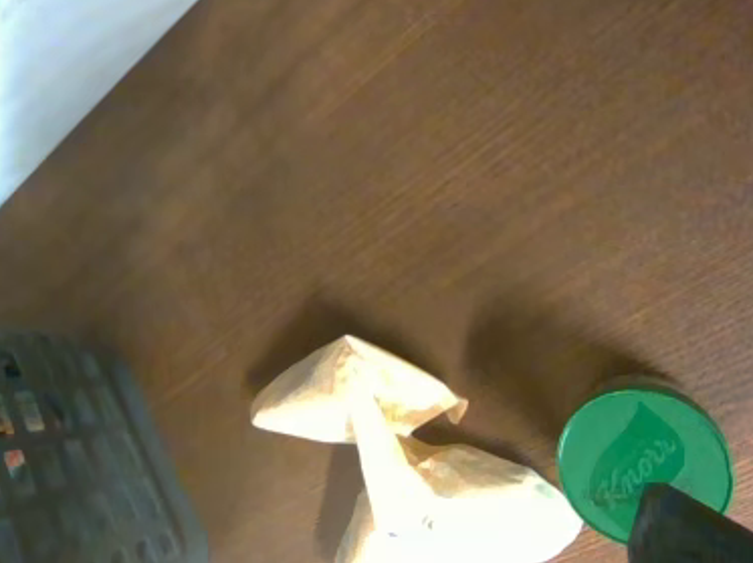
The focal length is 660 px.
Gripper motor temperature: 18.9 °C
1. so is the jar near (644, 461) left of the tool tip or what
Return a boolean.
False
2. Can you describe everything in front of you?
I'm looking down at a brown wood-grain surface. There is a twisted, pale tan paper-like packet near a green lid marked Knorr, and a dark slotted basket sits at the left. A white area fills the upper-left corner, and a dark object pokes in at the lower right.
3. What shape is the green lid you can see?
Round, like a circle.
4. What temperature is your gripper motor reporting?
18.9 °C
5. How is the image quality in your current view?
The picture is slightly blurry, and part of the pale paper-like item is overexposed.
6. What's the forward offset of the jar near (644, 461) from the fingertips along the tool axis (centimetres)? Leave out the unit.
14
